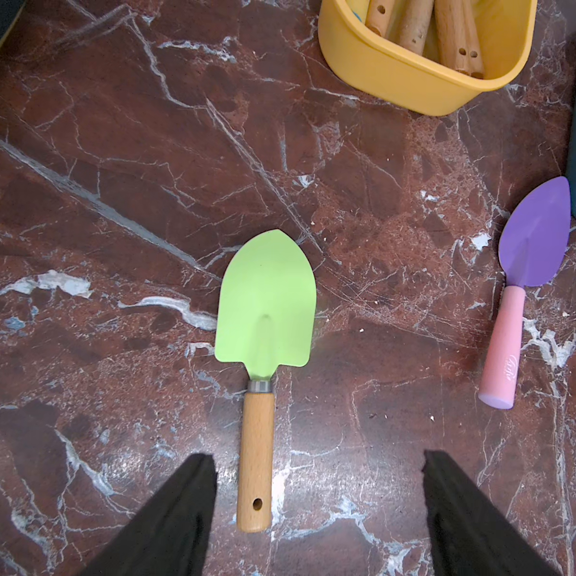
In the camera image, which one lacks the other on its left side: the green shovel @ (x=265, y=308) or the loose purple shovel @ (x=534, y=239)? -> the green shovel
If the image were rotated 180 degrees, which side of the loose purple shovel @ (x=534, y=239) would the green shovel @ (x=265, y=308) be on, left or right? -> right
